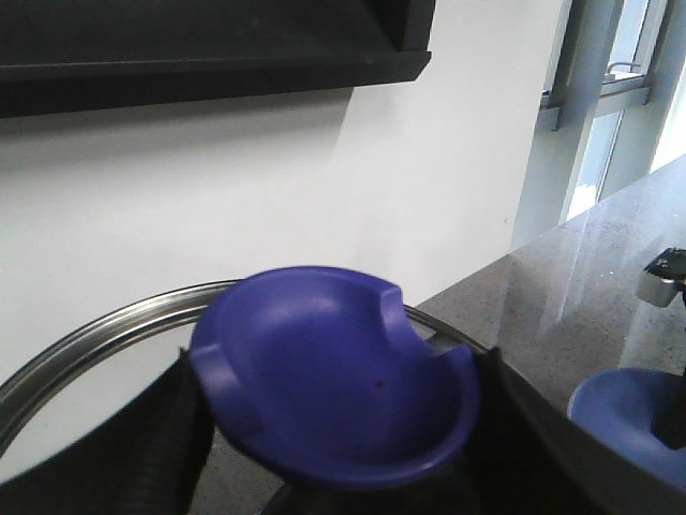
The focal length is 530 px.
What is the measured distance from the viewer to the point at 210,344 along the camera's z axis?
0.11 meters

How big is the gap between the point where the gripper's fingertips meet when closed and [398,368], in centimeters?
1.5

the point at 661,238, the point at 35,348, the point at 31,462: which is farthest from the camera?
the point at 661,238

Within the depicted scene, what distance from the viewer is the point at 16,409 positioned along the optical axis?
150 millimetres

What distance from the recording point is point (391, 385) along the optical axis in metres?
0.12

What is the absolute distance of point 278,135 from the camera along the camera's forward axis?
0.42 meters

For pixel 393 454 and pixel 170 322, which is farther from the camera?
pixel 170 322

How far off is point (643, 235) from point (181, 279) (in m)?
0.84

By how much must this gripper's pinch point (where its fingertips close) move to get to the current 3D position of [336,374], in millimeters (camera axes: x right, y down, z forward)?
(-1, -1, 5)

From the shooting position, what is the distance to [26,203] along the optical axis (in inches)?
11.87

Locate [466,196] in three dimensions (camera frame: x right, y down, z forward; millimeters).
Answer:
(159, -51, 681)

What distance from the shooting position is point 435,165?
0.60 m

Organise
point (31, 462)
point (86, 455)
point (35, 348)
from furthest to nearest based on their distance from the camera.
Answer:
point (31, 462) > point (35, 348) > point (86, 455)

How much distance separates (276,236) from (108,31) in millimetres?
237

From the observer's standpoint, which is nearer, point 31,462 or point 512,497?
point 512,497

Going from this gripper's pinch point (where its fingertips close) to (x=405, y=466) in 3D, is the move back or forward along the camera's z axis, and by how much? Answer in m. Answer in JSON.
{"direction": "back", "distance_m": 0.022}

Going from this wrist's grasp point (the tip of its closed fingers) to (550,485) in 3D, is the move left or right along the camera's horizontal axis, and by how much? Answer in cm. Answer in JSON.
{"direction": "right", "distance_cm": 2.9}

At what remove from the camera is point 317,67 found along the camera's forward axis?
335mm

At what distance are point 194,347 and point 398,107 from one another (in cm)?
44.3

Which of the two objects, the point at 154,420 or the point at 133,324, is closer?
the point at 154,420

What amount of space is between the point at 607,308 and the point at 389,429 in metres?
0.68

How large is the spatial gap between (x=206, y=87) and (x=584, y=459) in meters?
0.26

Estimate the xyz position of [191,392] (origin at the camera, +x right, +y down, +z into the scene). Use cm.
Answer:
(-2.6, 2.7, 9.2)

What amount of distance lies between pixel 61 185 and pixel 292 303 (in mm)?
241

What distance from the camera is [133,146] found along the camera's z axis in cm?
33.7

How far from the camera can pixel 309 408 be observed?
0.11m

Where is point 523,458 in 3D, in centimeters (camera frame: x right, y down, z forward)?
(2.8, 3.4, 8.3)
